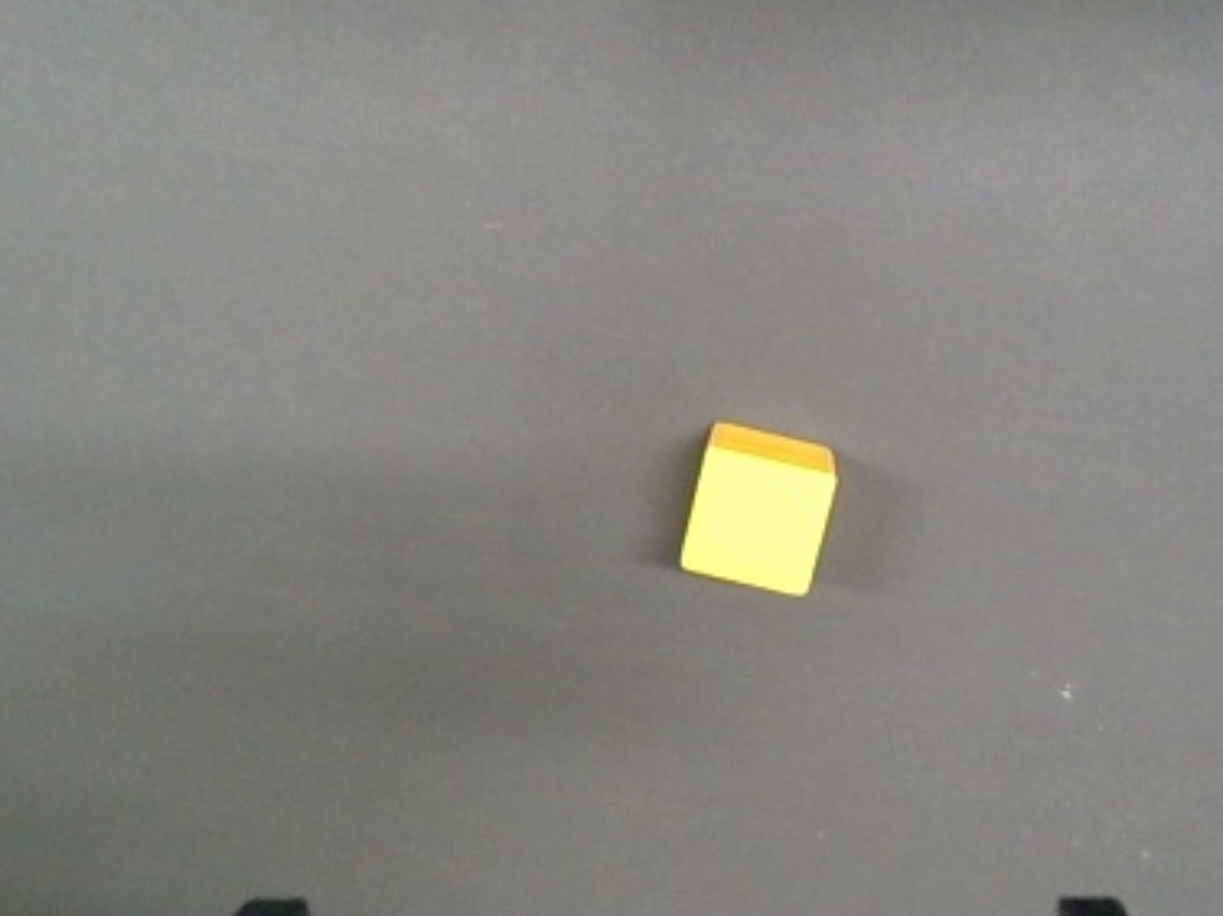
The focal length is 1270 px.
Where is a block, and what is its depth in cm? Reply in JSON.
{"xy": [768, 490], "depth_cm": 47.6}
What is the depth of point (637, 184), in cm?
49.9
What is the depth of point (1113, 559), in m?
0.534
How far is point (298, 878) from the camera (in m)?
0.579
